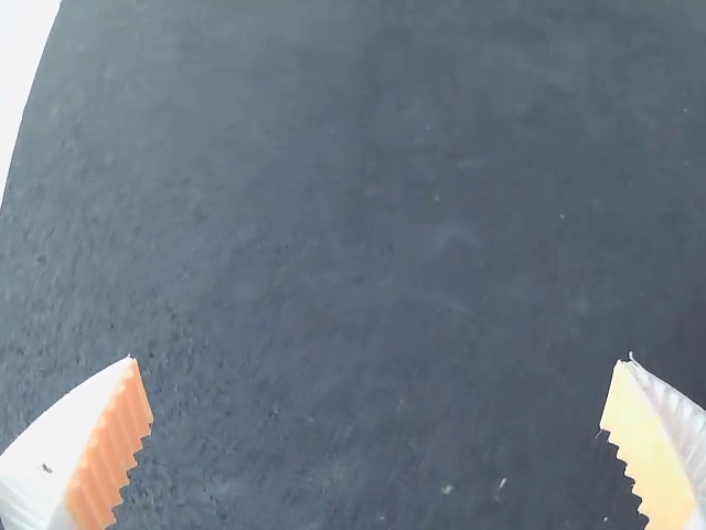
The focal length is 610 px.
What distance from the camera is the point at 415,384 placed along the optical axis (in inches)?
11.64

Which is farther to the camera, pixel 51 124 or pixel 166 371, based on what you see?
pixel 51 124

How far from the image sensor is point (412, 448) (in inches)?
11.05

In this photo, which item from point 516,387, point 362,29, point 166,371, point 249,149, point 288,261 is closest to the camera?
point 516,387

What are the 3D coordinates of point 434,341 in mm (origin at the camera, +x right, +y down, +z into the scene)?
(27, 33, 305)

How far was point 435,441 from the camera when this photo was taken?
281 mm

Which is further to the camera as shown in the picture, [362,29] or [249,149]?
[362,29]

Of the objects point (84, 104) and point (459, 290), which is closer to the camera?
point (459, 290)

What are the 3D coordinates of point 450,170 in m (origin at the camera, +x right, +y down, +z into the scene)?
(0.041, -0.062, 0.354)

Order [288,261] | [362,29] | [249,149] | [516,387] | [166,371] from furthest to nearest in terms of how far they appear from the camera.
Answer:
[362,29], [249,149], [288,261], [166,371], [516,387]

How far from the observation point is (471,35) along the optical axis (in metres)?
0.411

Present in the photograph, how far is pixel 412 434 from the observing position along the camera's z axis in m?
0.284

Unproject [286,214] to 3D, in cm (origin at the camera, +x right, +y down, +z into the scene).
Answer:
(-5.5, -3.6, 35.2)

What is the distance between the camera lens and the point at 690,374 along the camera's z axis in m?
0.280

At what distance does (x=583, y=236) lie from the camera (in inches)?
12.77

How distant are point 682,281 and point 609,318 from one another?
0.176ft

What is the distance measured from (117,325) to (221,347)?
0.234 ft

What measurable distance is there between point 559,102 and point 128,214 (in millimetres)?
293

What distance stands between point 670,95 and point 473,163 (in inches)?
6.43

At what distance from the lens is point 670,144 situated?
1.147ft

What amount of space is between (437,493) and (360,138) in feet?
0.713

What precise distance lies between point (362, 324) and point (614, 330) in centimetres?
13.3

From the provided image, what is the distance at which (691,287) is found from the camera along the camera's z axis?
0.302m
